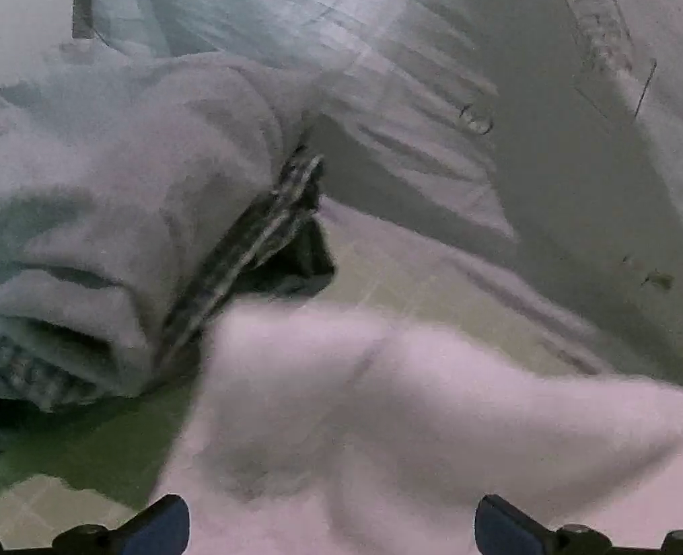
Operator: How far off is the surface at [298, 128] from whoever took this picture? Answer in inches. Digits only.
Robot: 11.8
Operator: Give the depth of the surface at [225, 237] relative to the camera. Answer in inches. Digits only.
Robot: 10.1
Operator: Estimate how far from the lens the surface at [535, 190] is. Answer in inches. Digits only.
Robot: 15.9
Operator: How far does the surface at [238, 503] lie from the point of view of this shot? Answer in inches. Digits only.
Robot: 8.8
